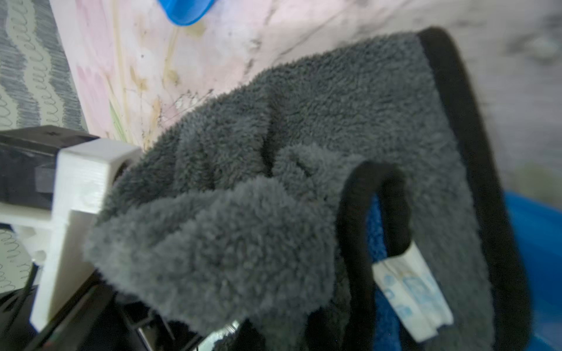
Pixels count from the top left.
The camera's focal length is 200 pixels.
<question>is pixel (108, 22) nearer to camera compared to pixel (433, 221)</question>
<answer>No.</answer>
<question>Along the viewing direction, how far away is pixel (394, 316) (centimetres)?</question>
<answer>6.8 cm.</answer>
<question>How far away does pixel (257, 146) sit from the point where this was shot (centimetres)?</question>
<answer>7.6 cm.</answer>
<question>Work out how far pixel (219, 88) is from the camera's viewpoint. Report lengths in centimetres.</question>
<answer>14.9 cm.</answer>
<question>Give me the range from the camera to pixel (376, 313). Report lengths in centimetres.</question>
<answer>6.8 cm.</answer>
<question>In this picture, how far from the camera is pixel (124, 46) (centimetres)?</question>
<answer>21.3 cm.</answer>
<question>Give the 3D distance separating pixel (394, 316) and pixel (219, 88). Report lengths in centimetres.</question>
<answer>15.8 cm.</answer>
